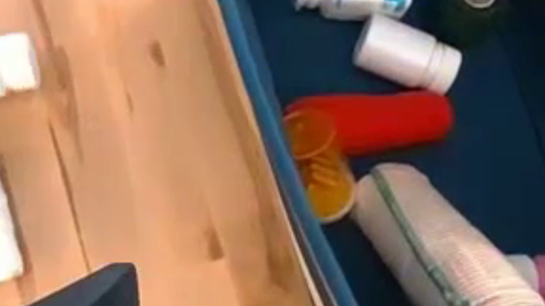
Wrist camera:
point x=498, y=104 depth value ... 47.1 centimeters
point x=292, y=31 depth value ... 46.7 centimeters
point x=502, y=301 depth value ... 29.8 centimeters
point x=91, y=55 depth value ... 45.3 centimeters
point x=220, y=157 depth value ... 44.5 centimeters
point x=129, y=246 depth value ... 41.8 centimeters
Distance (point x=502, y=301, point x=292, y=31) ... 25.6 centimeters
